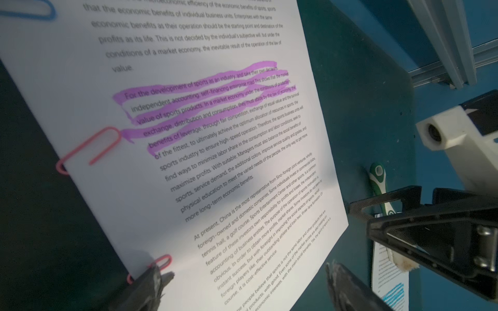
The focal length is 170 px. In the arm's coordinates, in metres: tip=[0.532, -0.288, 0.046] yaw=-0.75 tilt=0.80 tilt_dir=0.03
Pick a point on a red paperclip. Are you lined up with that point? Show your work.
Red paperclip: pixel (89, 140)
Spot straight below the gripper: (217, 248)
Gap right in the picture ≈ -0.070 m
Gap up in the picture ≈ 0.063 m
Picture right, in the arm's axes = (cos(yaw), sin(yaw)) = (cos(-0.75), sin(-0.75)) = (0.732, -0.682)
Picture up, in the arm's axes = (-sin(yaw), cos(yaw)) = (0.682, 0.732)
Move = gap right × picture right + gap up × picture up = -0.070 × (0.732, -0.682) + 0.063 × (0.682, 0.732) = (-0.008, 0.094) m
New position = tip + move = (0.532, -0.288) + (-0.008, 0.094) = (0.524, -0.194) m
Length of the move = √((-0.008)² + 0.094²) = 0.094 m
Lined up (within 0.02 m)? 0.094 ≥ 0.02, so no
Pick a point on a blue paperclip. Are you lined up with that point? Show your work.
Blue paperclip: pixel (40, 18)
Spot straight below the gripper: (217, 248)
Gap right in the picture ≈ -0.087 m
Gap up in the picture ≈ 0.112 m
Picture right, in the arm's axes = (cos(yaw), sin(yaw)) = (cos(-0.75), sin(-0.75)) = (0.732, -0.682)
Picture up, in the arm's axes = (-sin(yaw), cos(yaw)) = (0.682, 0.732)
Move = gap right × picture right + gap up × picture up = -0.087 × (0.732, -0.682) + 0.112 × (0.682, 0.732) = (0.013, 0.141) m
New position = tip + move = (0.532, -0.288) + (0.013, 0.141) = (0.545, -0.147) m
Length of the move = √(0.013² + 0.141²) = 0.142 m
Lined up (within 0.02 m)? 0.142 ≥ 0.02, so no
